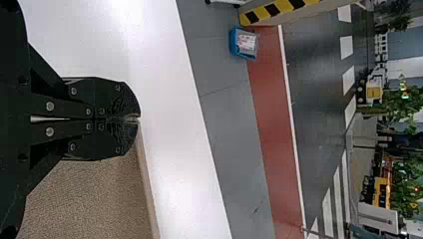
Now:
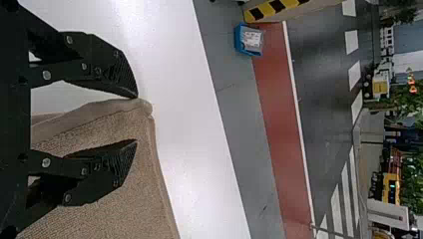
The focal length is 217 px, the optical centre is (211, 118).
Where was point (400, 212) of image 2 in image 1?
[390, 216]
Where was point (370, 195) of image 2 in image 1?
[361, 199]
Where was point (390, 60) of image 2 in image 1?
[384, 66]
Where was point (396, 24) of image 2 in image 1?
[390, 31]
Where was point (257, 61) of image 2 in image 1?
[252, 64]
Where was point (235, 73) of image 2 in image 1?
[230, 75]
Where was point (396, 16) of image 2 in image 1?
[390, 23]
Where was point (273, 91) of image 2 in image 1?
[267, 94]
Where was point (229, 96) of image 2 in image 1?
[223, 98]
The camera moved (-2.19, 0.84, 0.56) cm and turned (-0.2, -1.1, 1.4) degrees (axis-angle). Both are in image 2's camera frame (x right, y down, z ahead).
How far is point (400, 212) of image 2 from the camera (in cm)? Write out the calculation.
In image 1: (390, 216)
Lens distortion: small
With the camera's turn undone = (390, 216) rotated by (0.2, 1.1, -1.4) degrees = (399, 212)
Parallax in x = 399 - 400 = -1 px, too small to triangulate
Depth ≈ 568.9 cm
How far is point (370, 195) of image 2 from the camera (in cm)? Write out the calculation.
In image 1: (361, 199)
Lens distortion: small
With the camera's turn undone = (361, 199) rotated by (0.2, 1.1, -1.4) degrees = (369, 195)
Parallax in x = 369 - 370 = -1 px, too small to triangulate
Depth ≈ 699.4 cm
